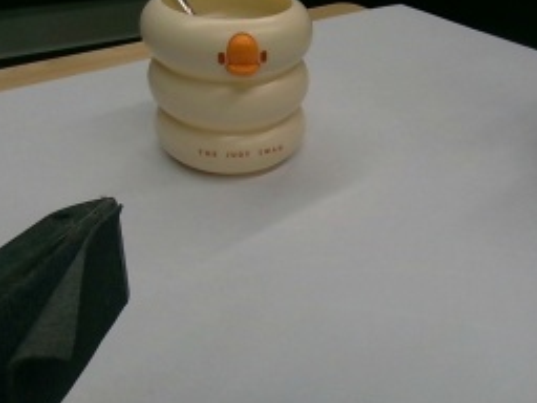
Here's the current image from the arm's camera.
need width of the little orange duck beak
Answer in centimeters. Roughly is fine. Write numbers in words.
two centimetres
Depth to the little orange duck beak, please. Answer in centimeters. Roughly is fine. Write numbers in words.
twenty-four centimetres
